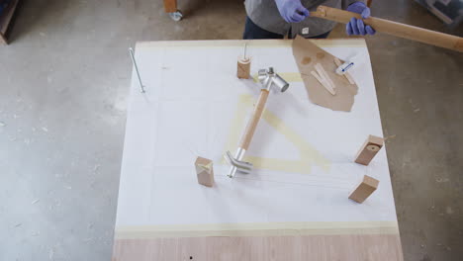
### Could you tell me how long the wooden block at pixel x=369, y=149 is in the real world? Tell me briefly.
Around 0.14 metres long.

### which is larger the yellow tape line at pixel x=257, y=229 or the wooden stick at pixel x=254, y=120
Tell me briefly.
That's the yellow tape line.

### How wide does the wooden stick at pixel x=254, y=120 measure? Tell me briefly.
Around 0.04 metres across.

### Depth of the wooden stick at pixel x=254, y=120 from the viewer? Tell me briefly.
It's about 2.10 metres away.

